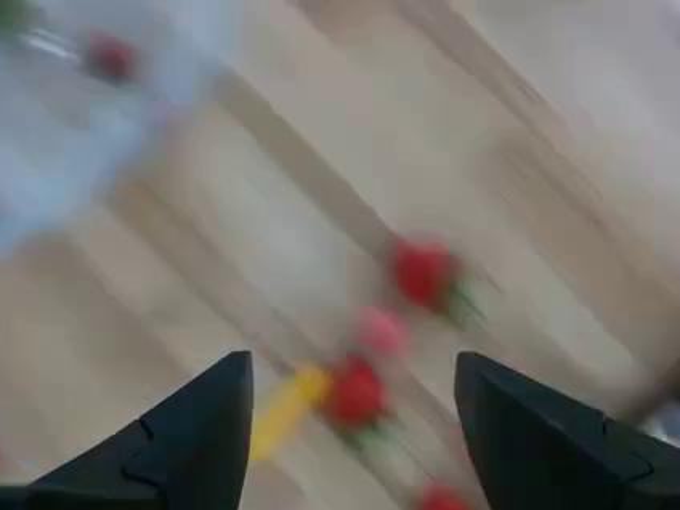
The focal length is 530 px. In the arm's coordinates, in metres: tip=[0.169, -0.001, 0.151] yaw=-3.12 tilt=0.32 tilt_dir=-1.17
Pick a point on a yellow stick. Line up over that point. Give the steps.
Yellow stick: at (286, 409)
Where the gripper would land: (379, 302)
Error right in the picture ~ -0.049 m
Error up in the picture ~ -0.058 m
Picture right, in the arm's axes = (cos(yaw), sin(yaw)) = (cos(-3.12), sin(-3.12)) = (-1.000, -0.022)
Picture up, in the arm's axes = (-sin(yaw), cos(yaw)) = (0.022, -1.000)
Move = error right * picture right + error up * picture up = -0.049 * (-1.000, -0.022) + (-0.058) * (0.022, -1.000) = (0.048, 0.059) m
Target = tip + move = (0.169, -0.001) + (0.048, 0.059) = (0.217, 0.058) m
Distance to move = sqrt(0.048**2 + 0.059**2) = 0.076 m
Lined up already (within 0.02 m)? 0.076 >= 0.02, so no
